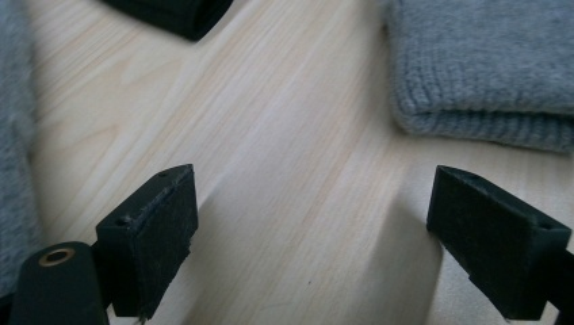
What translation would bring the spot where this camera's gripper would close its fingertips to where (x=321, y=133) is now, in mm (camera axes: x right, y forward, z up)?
(4, 7, 19)

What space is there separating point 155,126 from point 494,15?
13.8 cm

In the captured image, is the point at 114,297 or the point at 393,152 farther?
the point at 393,152

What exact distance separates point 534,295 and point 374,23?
13.1cm

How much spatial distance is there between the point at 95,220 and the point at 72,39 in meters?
0.10

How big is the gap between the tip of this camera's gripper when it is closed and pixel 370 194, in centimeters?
2.2

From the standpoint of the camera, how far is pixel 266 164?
11.5cm

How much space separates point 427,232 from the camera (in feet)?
0.34

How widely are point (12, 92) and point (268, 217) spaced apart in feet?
0.35

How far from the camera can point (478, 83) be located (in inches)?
3.79

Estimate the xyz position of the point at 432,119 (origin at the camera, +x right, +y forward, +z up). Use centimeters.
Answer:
(5.4, 11.0, 1.6)

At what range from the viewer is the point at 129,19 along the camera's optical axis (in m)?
0.15

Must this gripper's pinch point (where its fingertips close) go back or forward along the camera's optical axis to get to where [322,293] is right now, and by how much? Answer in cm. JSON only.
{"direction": "back", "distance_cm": 1.8}

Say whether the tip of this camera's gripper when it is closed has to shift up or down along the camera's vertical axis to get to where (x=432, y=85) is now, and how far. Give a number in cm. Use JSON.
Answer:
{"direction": "up", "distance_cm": 3.4}

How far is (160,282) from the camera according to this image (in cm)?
6.8

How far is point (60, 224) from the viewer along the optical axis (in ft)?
0.34

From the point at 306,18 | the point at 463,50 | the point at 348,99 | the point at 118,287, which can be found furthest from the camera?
the point at 306,18

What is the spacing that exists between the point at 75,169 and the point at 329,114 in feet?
0.34

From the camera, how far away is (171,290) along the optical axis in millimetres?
95

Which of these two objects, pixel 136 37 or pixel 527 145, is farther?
pixel 136 37

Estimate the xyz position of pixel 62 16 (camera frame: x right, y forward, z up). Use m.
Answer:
(-0.114, 0.148, 0.074)

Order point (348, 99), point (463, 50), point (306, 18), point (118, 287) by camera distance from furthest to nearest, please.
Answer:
point (306, 18) → point (348, 99) → point (463, 50) → point (118, 287)

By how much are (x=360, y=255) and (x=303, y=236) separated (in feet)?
0.07

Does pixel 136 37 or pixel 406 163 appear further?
pixel 136 37

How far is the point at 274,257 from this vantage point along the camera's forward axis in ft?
0.33

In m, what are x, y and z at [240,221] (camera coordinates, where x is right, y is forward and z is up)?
(-0.017, 0.105, -0.021)

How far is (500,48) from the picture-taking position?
0.10 m
